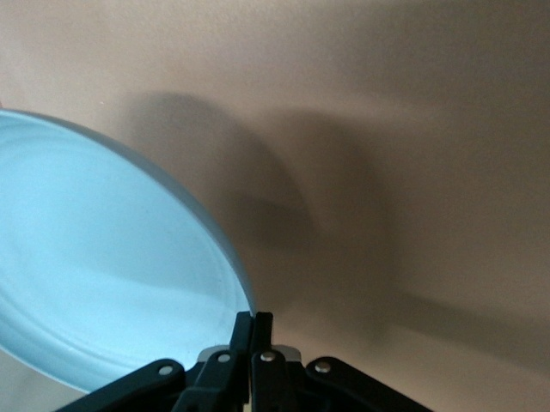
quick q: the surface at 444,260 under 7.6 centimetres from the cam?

no

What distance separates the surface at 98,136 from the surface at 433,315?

Roughly 17.8 centimetres.

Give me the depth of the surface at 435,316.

Depth: 17.0 centimetres.

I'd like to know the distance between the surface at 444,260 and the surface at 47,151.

Close to 19.2 centimetres.

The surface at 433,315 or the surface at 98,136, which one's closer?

The surface at 98,136 sits closer.

